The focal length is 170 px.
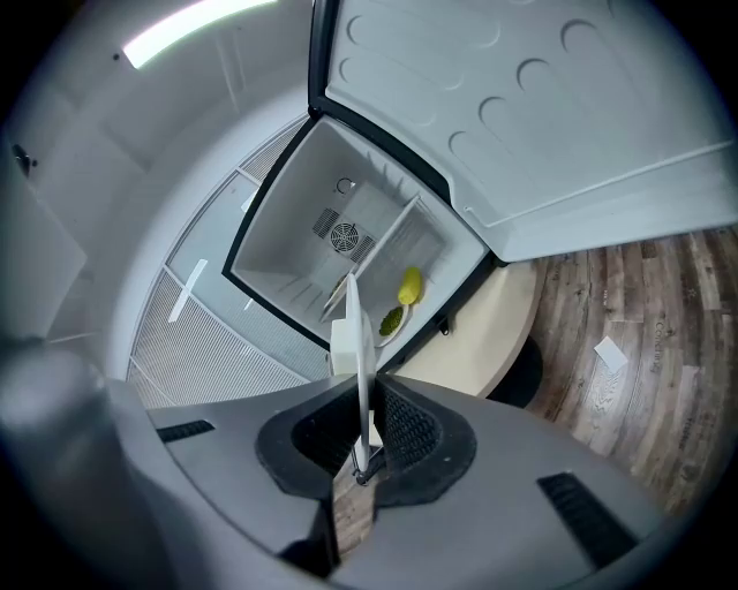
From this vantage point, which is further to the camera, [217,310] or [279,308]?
[217,310]

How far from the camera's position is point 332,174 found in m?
0.437

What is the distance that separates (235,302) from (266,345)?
430 millimetres

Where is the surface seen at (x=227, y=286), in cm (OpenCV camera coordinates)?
(-116.6, -4.2, 118.9)

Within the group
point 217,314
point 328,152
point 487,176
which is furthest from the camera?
point 217,314

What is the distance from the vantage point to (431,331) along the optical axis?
1.312 ft

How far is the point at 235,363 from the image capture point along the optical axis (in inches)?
47.31

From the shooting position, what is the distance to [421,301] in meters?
0.414

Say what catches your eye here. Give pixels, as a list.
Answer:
- plate (362, 367)

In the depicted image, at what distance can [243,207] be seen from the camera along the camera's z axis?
1223mm

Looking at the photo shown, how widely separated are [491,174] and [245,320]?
1612 mm

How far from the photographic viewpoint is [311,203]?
0.465 meters

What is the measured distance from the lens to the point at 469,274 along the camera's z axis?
330mm

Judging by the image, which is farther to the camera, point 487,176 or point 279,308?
point 279,308

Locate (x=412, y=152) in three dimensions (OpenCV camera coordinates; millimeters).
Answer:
(60, -200, 209)

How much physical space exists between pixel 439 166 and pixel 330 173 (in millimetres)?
341

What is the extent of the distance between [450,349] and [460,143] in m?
0.343

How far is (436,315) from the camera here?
35.9cm
